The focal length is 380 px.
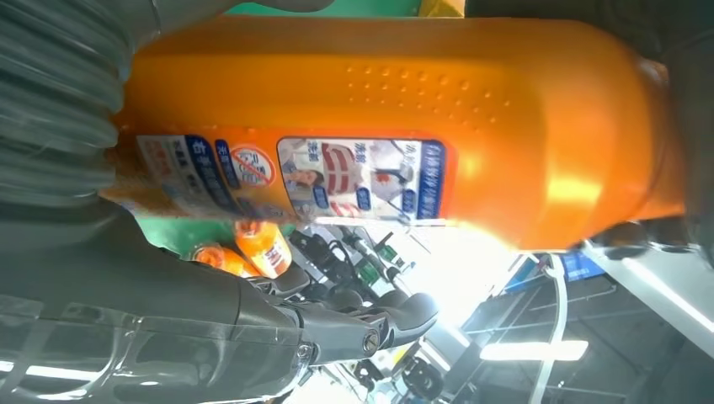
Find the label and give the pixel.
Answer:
[354,178]

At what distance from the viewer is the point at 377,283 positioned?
177.1 centimetres
